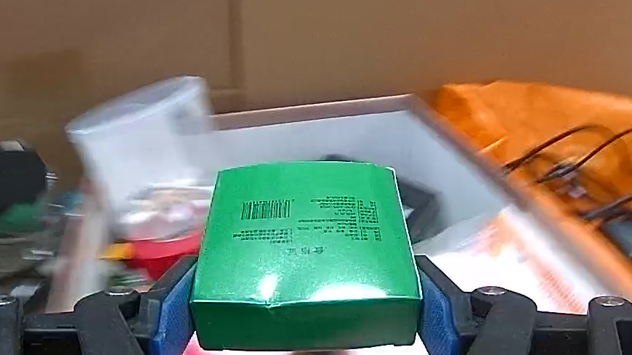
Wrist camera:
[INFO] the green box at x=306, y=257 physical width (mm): 51
